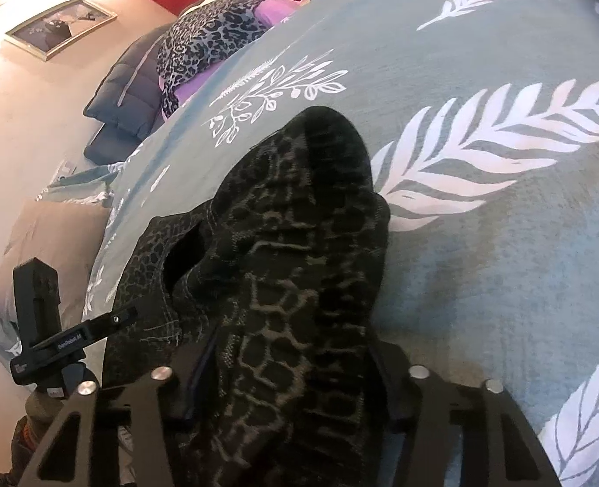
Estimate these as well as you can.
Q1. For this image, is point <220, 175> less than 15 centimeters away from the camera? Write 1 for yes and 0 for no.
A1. 0

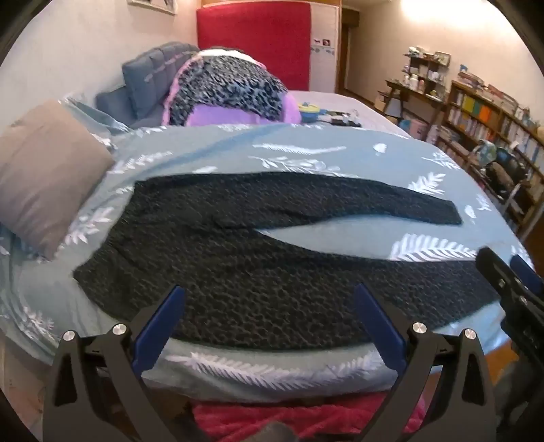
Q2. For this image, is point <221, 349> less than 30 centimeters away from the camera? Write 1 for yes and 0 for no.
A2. 1

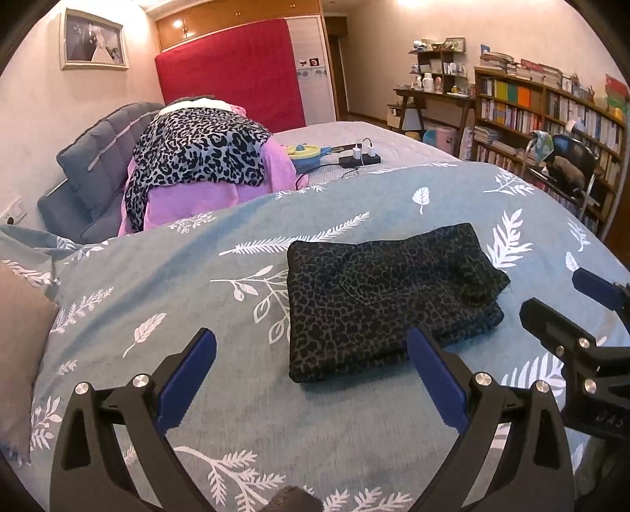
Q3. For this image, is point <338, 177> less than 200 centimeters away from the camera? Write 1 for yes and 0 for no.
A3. 1

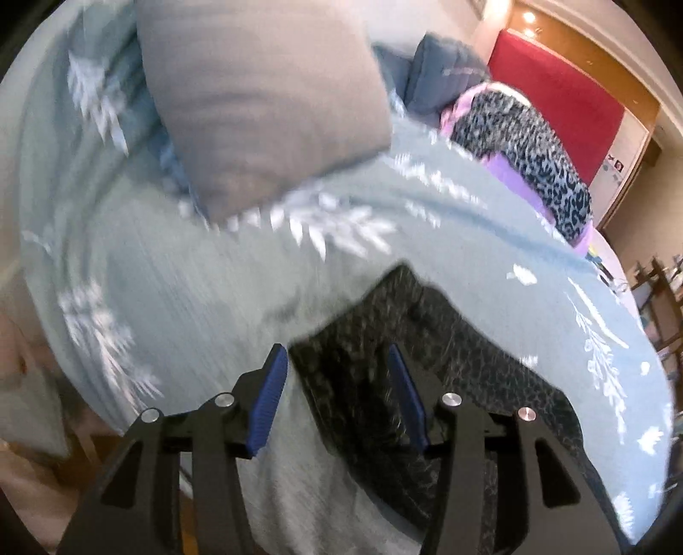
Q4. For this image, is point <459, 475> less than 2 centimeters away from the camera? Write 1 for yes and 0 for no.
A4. 0

